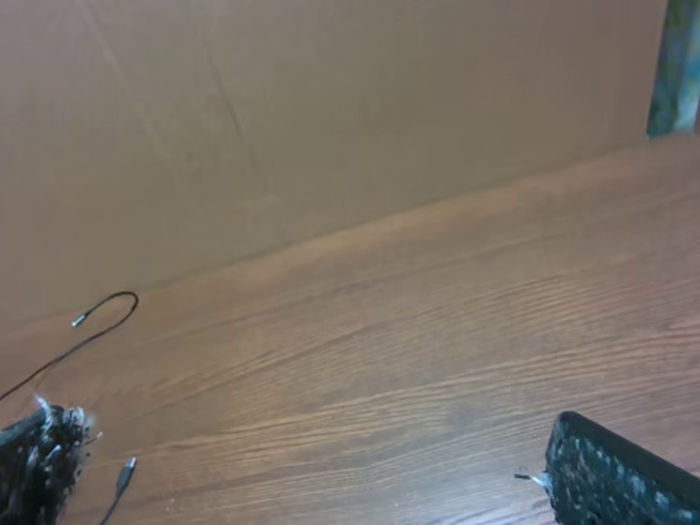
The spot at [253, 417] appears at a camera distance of 0.65 m.
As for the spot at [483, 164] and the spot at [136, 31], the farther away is the spot at [483, 164].
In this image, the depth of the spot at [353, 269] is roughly 0.82 m.
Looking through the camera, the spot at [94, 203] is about 0.82 m away.
